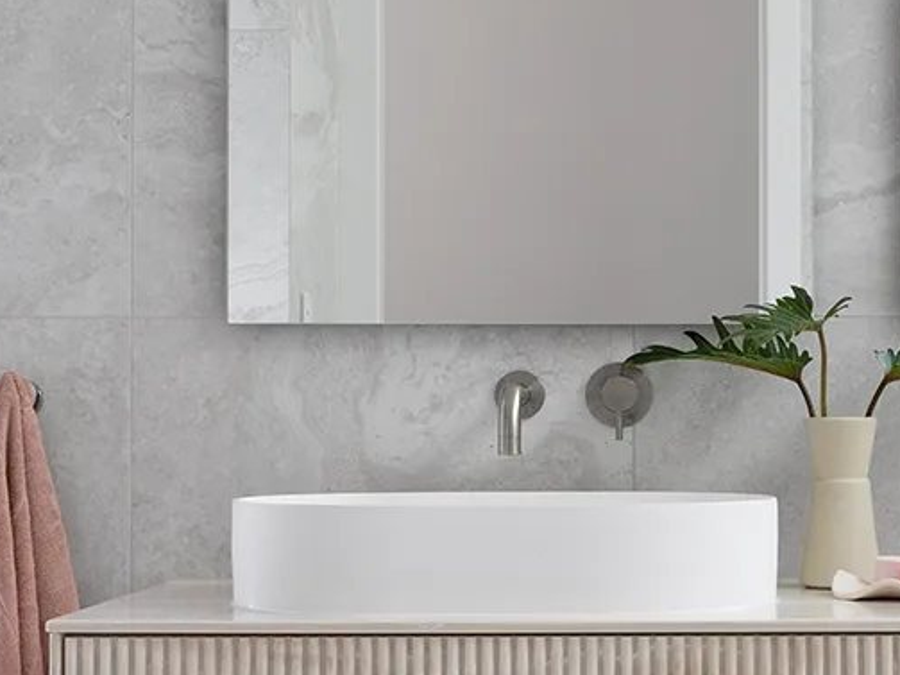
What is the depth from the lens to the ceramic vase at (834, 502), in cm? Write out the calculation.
Opposite edges: (831, 415), (830, 588)
Real size across the view: about 18.3 cm
Size in pixels = sqrt((831 - 830)^2 + (588 - 415)^2) = 173 px
Focal length: about 2060 px
Depth = focal length * real size / size in pixels = 2060 * 18.3 / 173 = 217.9 cm
